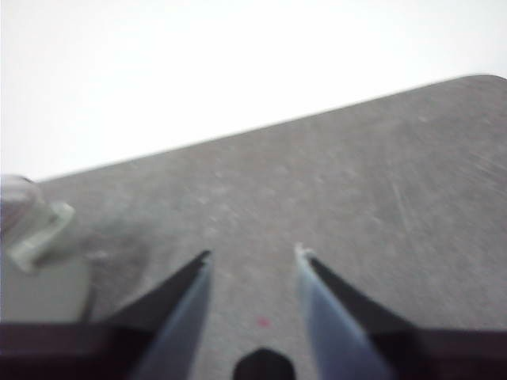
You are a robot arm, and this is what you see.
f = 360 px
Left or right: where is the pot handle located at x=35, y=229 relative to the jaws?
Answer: left
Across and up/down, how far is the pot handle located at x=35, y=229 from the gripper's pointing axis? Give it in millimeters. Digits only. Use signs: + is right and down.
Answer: [-201, 78]
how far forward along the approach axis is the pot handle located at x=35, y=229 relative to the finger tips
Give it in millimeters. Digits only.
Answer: 172
